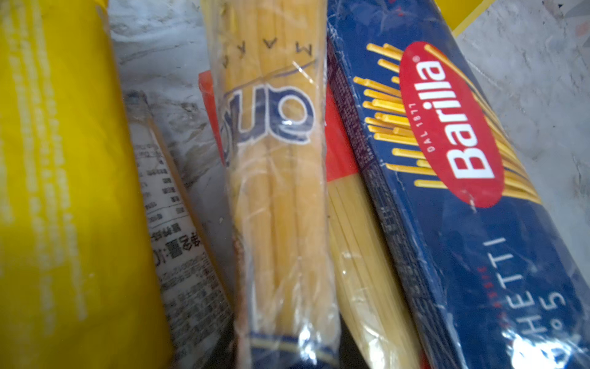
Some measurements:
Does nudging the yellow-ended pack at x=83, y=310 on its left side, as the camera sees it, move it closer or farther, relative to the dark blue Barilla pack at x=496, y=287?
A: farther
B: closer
B: closer
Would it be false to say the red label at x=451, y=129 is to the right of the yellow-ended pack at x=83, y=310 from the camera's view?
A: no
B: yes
A: no
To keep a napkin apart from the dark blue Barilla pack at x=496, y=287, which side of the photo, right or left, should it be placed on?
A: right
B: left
B: left
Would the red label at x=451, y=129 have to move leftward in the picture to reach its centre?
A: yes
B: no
A: yes
